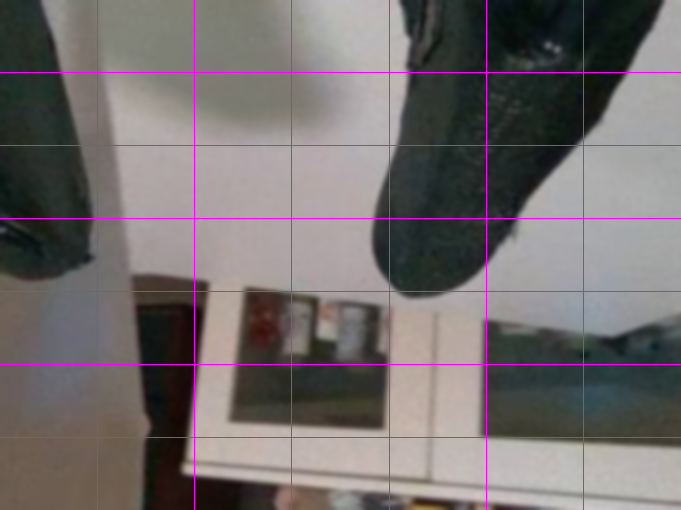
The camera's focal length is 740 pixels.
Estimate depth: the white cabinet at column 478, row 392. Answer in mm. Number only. 1000
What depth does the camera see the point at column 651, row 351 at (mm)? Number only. 967
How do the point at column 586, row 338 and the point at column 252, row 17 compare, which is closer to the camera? point at column 252, row 17
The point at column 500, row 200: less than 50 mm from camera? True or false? false
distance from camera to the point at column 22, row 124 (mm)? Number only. 78
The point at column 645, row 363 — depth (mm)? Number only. 962
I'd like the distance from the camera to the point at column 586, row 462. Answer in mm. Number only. 935
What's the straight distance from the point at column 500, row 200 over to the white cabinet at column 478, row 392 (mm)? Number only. 960
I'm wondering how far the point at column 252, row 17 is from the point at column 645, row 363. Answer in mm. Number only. 804
